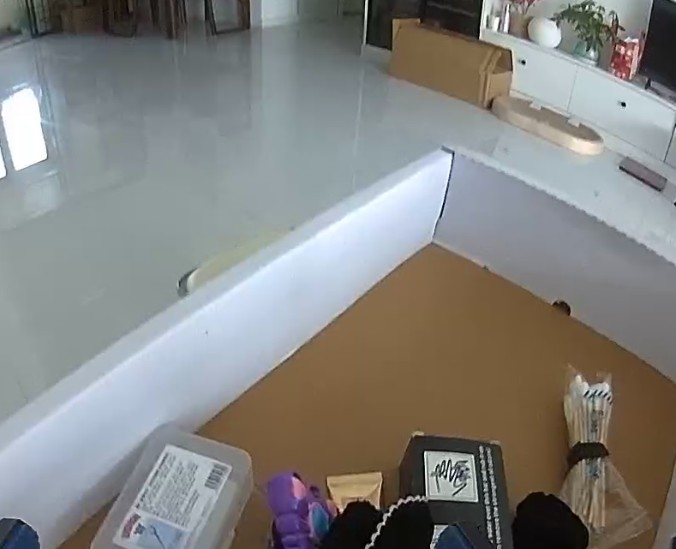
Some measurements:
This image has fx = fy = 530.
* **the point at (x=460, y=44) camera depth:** 2.6 m
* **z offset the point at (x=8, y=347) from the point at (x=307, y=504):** 0.8 m
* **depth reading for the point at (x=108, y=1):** 3.9 m
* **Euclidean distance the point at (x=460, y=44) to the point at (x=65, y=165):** 2.0 m
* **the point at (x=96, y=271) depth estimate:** 1.3 m
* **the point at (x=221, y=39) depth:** 3.6 m
